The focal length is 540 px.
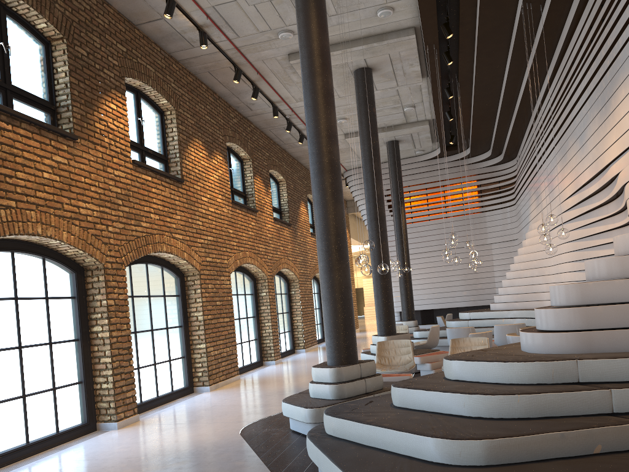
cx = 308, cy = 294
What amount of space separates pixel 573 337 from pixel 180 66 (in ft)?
28.7

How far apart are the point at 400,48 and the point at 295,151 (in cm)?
692

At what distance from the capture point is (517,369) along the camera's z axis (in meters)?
3.94

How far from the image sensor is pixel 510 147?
1549 cm

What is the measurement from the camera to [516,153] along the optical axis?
53.4ft

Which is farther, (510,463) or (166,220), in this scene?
(166,220)

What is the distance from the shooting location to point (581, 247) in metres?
9.28

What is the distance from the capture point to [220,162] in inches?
453

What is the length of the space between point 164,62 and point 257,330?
659 centimetres

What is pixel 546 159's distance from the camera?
1107cm

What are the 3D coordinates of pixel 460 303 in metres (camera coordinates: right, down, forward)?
(5.11, 0.29, 18.18)

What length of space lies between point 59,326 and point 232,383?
447 cm

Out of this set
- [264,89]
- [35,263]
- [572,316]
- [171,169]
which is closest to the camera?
[572,316]

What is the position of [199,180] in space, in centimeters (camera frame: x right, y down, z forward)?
(-210, -221, 1046)

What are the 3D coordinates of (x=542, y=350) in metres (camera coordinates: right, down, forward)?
(1.83, 0.43, 4.23)

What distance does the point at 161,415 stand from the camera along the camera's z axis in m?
8.09

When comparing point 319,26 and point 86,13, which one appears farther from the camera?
point 86,13

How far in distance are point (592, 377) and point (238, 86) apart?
9.74 metres

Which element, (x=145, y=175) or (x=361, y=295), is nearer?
(x=145, y=175)

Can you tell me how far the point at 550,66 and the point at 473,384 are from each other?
8128 millimetres

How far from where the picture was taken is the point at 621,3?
582cm

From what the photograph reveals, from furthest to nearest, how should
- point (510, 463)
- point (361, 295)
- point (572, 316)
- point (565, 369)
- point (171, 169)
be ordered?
point (361, 295), point (171, 169), point (572, 316), point (565, 369), point (510, 463)

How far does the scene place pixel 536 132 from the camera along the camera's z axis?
40.5 feet
